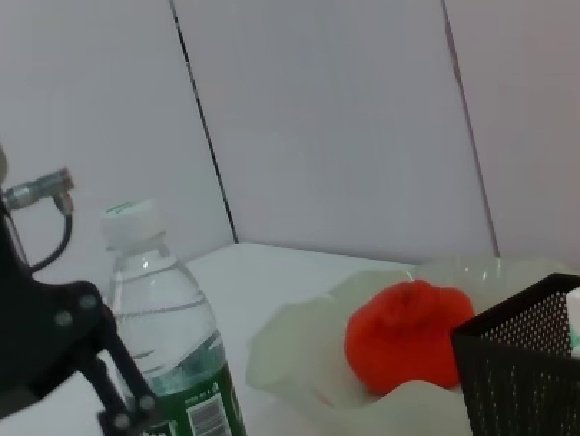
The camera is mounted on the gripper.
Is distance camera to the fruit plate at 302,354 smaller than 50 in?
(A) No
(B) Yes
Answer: (B) Yes
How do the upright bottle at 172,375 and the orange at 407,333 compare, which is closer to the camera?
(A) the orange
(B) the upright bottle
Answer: (B) the upright bottle
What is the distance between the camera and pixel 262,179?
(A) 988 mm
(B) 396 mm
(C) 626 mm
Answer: (A) 988 mm
